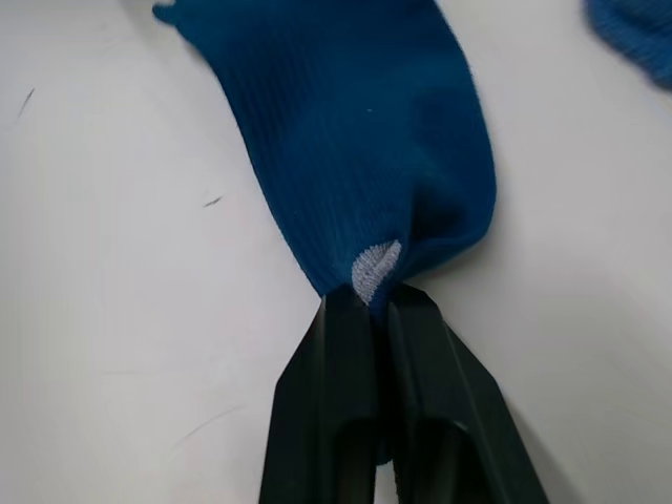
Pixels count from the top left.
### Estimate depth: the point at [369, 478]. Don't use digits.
Six centimetres

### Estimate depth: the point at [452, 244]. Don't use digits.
Ten centimetres

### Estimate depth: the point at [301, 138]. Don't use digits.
Twelve centimetres

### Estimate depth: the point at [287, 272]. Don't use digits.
Eleven centimetres

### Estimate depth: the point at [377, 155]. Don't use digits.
Ten centimetres

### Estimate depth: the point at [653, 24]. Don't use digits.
Twelve centimetres

